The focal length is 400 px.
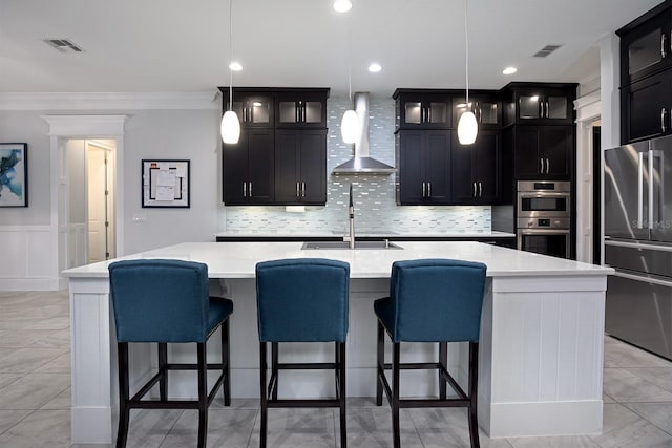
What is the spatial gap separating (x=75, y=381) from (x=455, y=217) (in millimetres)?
4734

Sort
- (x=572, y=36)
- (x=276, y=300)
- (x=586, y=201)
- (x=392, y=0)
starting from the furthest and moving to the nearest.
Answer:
(x=586, y=201) → (x=572, y=36) → (x=392, y=0) → (x=276, y=300)

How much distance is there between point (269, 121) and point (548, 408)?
422 cm

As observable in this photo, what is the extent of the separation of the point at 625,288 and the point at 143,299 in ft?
12.2

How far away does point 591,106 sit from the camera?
460 centimetres

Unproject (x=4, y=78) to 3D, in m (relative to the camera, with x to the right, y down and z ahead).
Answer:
(-3.91, -1.72, 4.72)

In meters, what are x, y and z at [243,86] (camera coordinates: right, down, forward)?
(-1.15, -1.70, 4.96)

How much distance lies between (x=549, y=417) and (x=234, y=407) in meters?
1.71

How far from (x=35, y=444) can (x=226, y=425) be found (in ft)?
2.99

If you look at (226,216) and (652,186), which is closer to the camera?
(652,186)

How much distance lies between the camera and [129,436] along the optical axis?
204cm

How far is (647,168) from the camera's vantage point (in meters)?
3.14

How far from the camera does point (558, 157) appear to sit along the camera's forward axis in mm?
4949

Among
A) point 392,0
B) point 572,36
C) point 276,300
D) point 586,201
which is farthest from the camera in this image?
point 586,201

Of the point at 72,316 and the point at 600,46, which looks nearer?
the point at 72,316

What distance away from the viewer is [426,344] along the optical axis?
8.04 ft

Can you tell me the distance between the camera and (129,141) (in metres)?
5.33

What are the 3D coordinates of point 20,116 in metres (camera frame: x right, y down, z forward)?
(-4.27, -1.45, 5.42)

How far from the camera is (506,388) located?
2.04 metres

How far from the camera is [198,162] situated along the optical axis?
5348 millimetres

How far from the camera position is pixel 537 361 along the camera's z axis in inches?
80.9

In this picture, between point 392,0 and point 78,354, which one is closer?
point 78,354

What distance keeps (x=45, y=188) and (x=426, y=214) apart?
17.3ft
